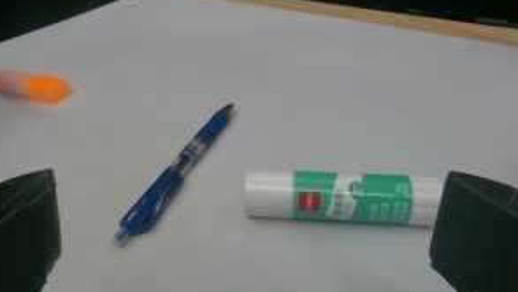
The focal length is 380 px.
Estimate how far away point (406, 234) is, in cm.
19.1
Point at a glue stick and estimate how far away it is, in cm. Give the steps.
Location: (299, 194)
Endpoints: (342, 220), (343, 173)
Span in pixels = √((343 - 342)² + (220 - 173)²) = 47 px
Physical span ≈ 2.4 cm
Distance from the camera = focal length × physical span / span in pixels = 380 × 2.4 / 47 = 19.4 cm
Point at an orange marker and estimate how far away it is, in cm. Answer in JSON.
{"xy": [43, 88], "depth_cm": 35.7}
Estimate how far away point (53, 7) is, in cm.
119.3
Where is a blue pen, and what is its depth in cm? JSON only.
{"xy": [139, 220], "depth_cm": 21.4}
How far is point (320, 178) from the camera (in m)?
0.197
